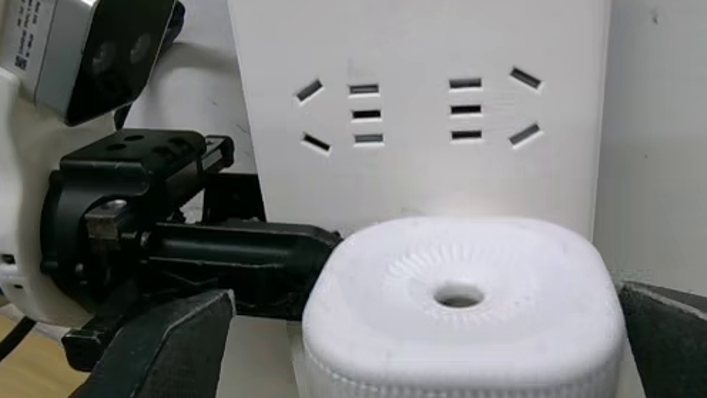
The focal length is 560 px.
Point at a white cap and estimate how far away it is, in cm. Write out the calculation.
Pixel: (465, 338)
Endpoints: (308, 383), (616, 383)
Size in pixels = 616 − 308 = 308 px
Physical size ≈ 5.0 cm
Depth = focal length × physical size ÷ size in pixels = 560 × 5.0 ÷ 308 = 9.1 cm
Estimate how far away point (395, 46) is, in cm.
12.3
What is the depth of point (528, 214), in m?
0.137
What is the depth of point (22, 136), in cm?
13.9
